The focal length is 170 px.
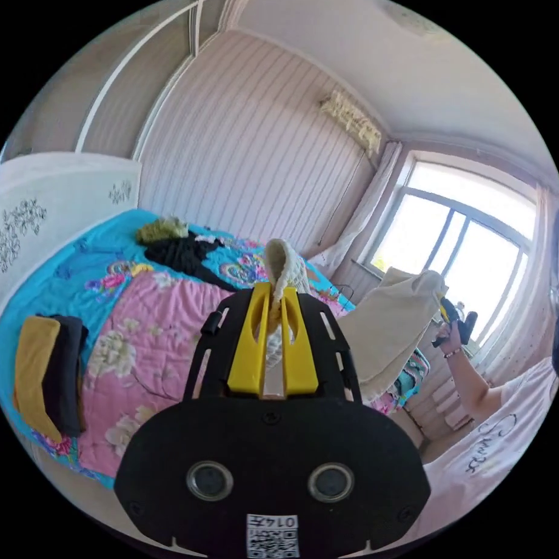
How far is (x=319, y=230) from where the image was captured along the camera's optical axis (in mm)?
2925

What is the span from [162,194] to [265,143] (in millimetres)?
1565

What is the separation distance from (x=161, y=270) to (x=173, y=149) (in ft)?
5.98

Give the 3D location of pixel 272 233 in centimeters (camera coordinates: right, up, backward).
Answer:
(-11.0, 73.9, -266.9)

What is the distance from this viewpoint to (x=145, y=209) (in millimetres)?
1793

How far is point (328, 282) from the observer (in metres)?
2.33

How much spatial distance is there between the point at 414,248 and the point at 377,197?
3.492 feet

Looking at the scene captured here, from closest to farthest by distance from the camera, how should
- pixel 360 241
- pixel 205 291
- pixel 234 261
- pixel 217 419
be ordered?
pixel 217 419
pixel 205 291
pixel 234 261
pixel 360 241

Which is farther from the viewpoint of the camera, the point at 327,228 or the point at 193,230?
the point at 327,228

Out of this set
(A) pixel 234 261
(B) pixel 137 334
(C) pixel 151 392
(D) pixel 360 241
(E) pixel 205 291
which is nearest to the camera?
(C) pixel 151 392

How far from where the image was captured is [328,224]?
9.627 feet

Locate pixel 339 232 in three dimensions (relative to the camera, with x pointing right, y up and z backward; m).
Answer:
(1.141, 0.900, -3.088)

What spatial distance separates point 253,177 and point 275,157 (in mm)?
441

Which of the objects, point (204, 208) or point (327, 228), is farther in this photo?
point (327, 228)

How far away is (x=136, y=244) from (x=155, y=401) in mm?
1233

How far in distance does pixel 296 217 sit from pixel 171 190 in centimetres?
191.9

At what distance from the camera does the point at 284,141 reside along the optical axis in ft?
6.50

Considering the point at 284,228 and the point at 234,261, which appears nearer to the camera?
the point at 234,261

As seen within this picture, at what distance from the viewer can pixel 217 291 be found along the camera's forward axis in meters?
1.05

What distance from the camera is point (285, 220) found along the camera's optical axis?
2636 mm

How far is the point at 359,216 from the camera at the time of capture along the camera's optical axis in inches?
106.45

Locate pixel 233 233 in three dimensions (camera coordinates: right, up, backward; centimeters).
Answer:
(-69.2, 69.6, -245.2)

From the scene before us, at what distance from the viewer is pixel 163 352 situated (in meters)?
0.53
